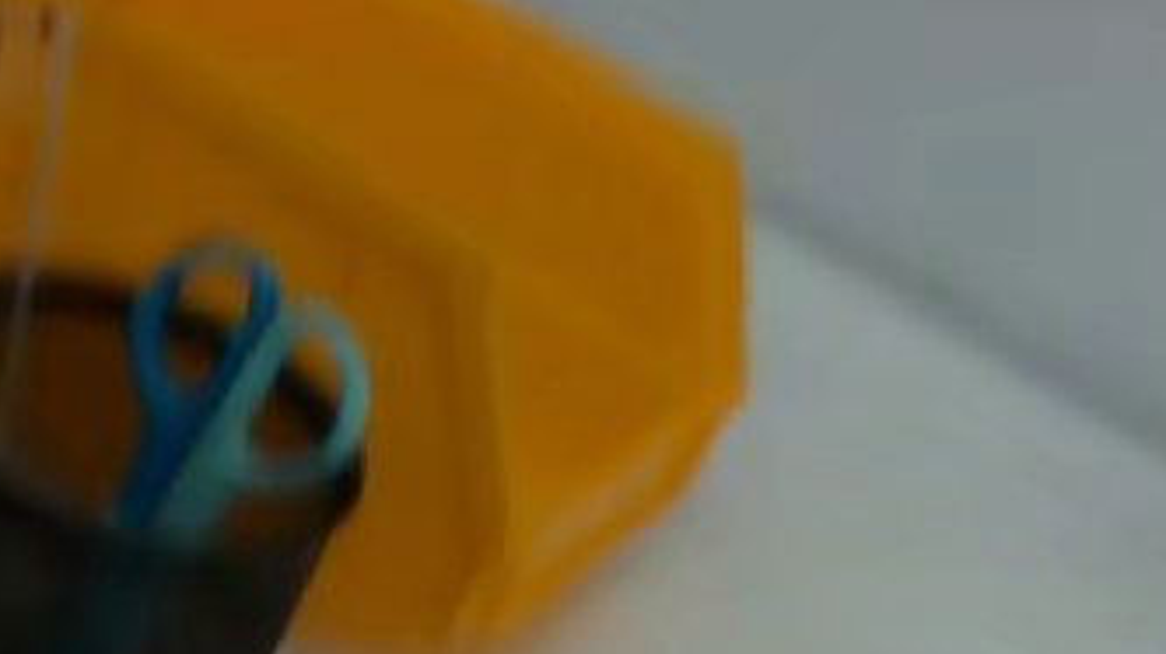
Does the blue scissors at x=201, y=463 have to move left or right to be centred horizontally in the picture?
right
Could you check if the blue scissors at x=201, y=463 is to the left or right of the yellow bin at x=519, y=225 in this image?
left
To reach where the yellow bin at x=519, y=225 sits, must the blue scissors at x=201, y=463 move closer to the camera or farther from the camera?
farther
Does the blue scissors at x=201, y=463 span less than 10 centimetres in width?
Yes
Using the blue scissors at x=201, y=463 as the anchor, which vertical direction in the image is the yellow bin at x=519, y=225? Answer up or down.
up
